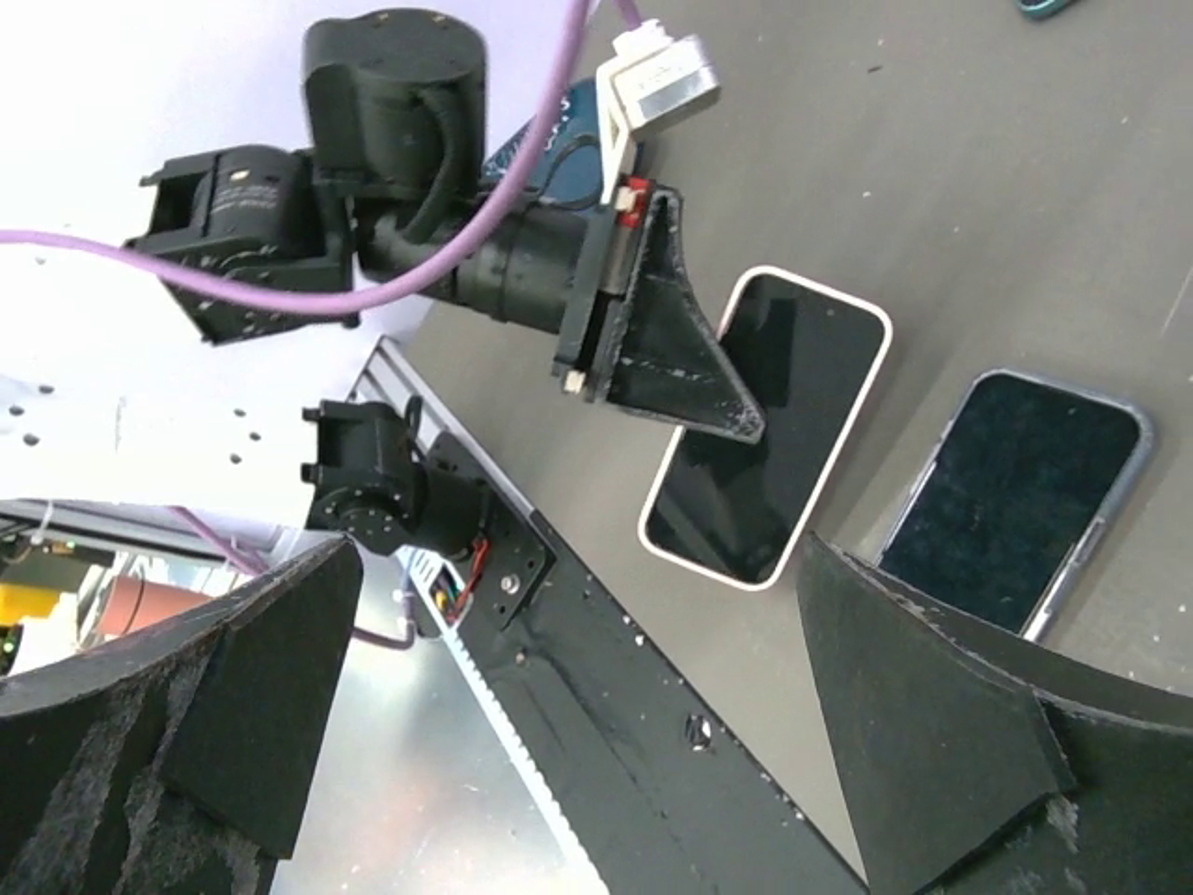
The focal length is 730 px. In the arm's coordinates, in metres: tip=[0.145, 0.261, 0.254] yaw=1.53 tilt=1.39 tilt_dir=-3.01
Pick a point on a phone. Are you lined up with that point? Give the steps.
Phone: pixel (727, 511)
Where the gripper would land if lowered vertically: (966, 685)
Error right in the picture ~ -0.083 m
Error up in the picture ~ 0.089 m
Picture right, in the arm's axes = (cos(yaw), sin(yaw)) = (cos(1.53), sin(1.53)) = (0.041, 0.999)
Picture up, in the arm's axes = (-sin(yaw), cos(yaw)) = (-0.999, 0.041)
Move = error right * picture right + error up * picture up = -0.083 * (0.041, 0.999) + 0.089 * (-0.999, 0.041) = (-0.092, -0.079) m
New position = tip + move = (0.145, 0.261) + (-0.092, -0.079) = (0.053, 0.182) m
Length of the move = sqrt((-0.092)**2 + (-0.079)**2) = 0.121 m
Lined up (within 0.02 m)? 0.121 >= 0.02, so no
